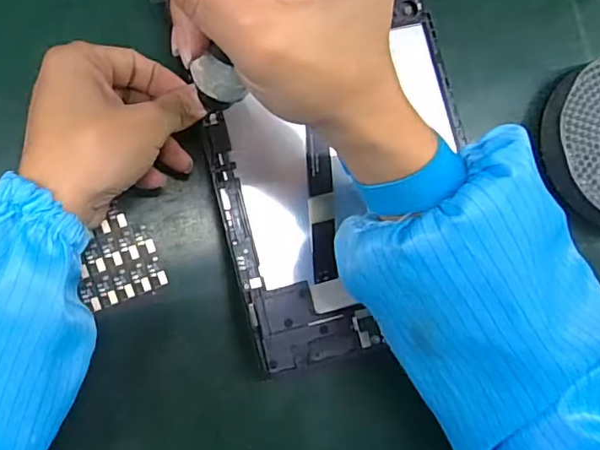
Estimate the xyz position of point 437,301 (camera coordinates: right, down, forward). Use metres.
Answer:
(0.055, 0.032, 0.227)

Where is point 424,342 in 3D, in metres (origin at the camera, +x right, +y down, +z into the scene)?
(0.054, 0.053, 0.248)

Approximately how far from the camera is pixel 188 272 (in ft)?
0.994

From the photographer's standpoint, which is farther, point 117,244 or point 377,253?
point 117,244

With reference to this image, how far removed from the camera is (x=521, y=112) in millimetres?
376

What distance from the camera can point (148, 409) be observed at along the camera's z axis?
0.289 m

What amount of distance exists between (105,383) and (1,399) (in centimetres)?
9.2

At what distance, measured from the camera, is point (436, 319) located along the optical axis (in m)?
0.234

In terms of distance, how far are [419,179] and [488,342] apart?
0.073 meters

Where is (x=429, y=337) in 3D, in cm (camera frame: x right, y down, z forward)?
(5.5, 5.0, 24.3)

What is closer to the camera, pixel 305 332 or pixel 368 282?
pixel 368 282

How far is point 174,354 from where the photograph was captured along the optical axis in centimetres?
29.7

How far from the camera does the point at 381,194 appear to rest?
235 mm

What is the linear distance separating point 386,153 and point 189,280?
14.6cm

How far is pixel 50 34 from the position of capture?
0.298 metres

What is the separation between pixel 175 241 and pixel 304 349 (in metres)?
0.096

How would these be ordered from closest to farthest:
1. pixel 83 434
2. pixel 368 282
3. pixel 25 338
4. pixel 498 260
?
pixel 25 338
pixel 498 260
pixel 368 282
pixel 83 434

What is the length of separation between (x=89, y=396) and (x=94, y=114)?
0.159 metres

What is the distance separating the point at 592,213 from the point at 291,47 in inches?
10.58

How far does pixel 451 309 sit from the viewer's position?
0.227 meters

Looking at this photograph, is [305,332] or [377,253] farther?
[305,332]

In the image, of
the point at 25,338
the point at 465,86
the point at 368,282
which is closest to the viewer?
the point at 25,338

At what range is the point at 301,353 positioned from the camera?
0.292 meters
